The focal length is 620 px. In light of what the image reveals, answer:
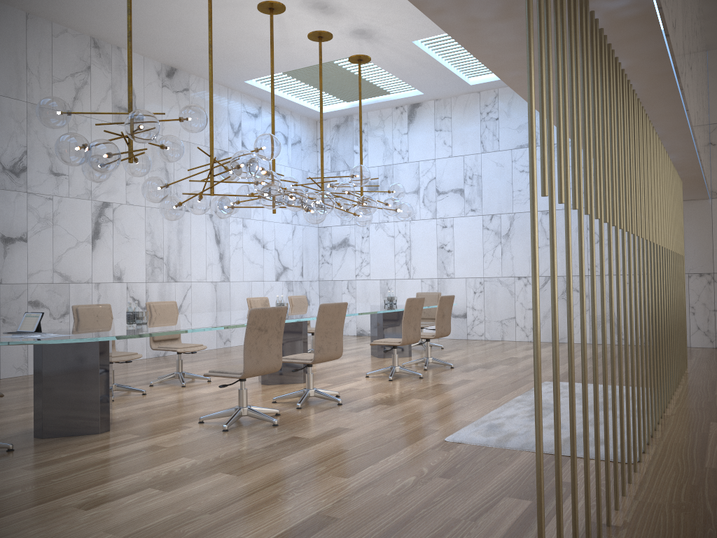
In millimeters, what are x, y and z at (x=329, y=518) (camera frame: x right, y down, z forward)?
(-146, 1257, 3127)

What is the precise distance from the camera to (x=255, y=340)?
5.14 meters

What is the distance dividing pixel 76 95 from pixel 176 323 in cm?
521

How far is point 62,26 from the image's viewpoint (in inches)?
356

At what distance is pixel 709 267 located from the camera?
10405 mm

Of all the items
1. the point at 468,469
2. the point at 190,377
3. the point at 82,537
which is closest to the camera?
the point at 82,537

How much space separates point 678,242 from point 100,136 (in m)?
8.24

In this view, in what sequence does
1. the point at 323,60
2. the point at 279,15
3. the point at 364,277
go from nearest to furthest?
1. the point at 279,15
2. the point at 323,60
3. the point at 364,277

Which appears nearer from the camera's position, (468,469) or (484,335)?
(468,469)

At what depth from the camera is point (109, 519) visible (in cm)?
317

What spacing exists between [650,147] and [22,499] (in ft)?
16.5

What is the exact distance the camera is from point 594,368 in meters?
2.78

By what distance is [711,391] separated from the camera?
21.0 feet

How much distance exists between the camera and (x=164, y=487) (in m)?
3.65

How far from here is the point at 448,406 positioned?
588cm

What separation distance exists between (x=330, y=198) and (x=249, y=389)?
7.99ft

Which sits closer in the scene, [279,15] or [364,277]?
[279,15]

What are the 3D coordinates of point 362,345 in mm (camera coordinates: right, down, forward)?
(74, 1452, 11864)

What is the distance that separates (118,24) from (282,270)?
589cm

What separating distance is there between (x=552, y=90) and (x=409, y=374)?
6.12 meters

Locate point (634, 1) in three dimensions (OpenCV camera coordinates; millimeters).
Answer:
(1308, -1272, 2948)

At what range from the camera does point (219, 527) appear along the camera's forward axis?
3.04 metres

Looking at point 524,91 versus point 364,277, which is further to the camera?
point 364,277
